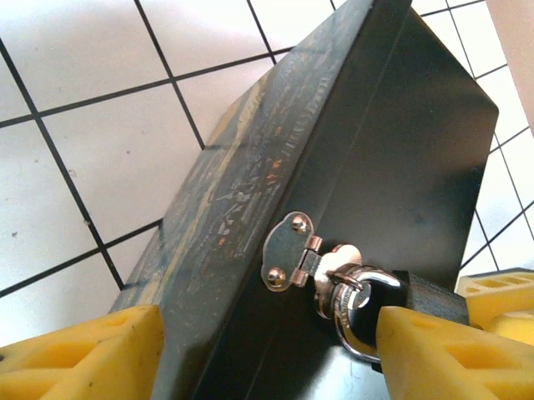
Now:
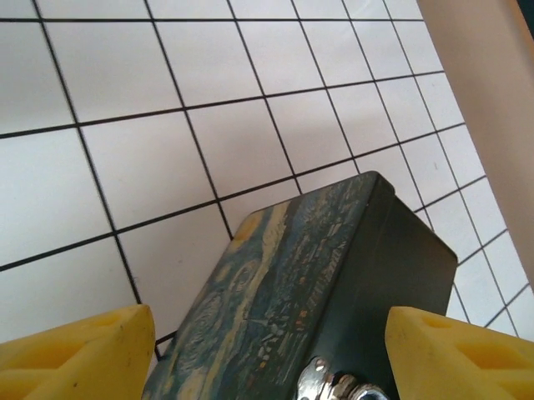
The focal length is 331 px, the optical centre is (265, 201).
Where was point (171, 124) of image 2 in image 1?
out of view
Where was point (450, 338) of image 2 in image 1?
on the gripper
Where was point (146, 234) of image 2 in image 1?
[80, 118]
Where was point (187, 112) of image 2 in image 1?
out of view
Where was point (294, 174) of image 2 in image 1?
[271, 52]
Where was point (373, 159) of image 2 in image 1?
hidden
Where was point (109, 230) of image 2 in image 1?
[28, 112]
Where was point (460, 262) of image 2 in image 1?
hidden
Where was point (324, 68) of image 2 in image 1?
out of view
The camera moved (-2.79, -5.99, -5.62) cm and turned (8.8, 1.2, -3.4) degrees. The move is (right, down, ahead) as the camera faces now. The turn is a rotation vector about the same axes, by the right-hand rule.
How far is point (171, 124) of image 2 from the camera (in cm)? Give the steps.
In image 1: out of view, so can't triangulate
Depth by eye: about 32.5 cm
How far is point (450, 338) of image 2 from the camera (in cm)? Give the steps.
In image 1: it moves with the camera, so can't triangulate
Depth by eye: about 7.0 cm
